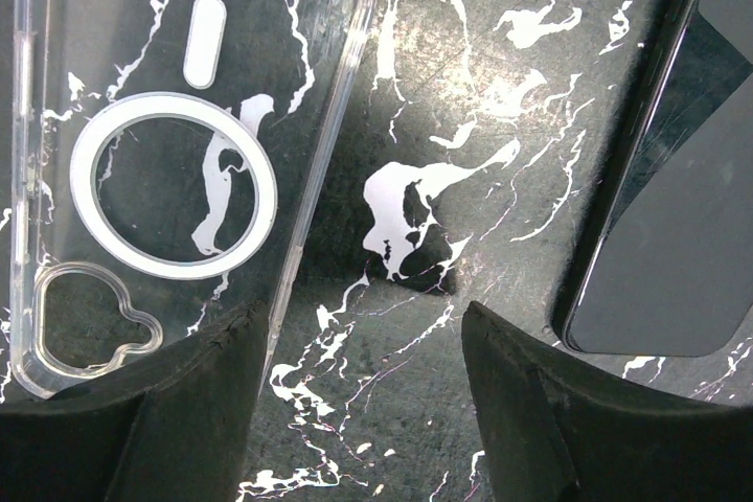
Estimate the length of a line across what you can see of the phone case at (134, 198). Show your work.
Physical size ≈ 8.5 cm
Edges: (14, 198), (316, 198)
Size in pixels = 316 - 14 = 302 px
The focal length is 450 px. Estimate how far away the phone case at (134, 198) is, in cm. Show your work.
Distance = focal length × physical size / size in pixels = 450 × 8.5 / 302 = 12.7 cm
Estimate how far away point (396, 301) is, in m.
0.157
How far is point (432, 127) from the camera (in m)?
0.131
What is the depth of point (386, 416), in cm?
18.0
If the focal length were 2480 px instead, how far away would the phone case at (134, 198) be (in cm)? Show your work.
Distance = focal length × physical size / size in pixels = 2480 × 8.5 / 302 = 69.8 cm
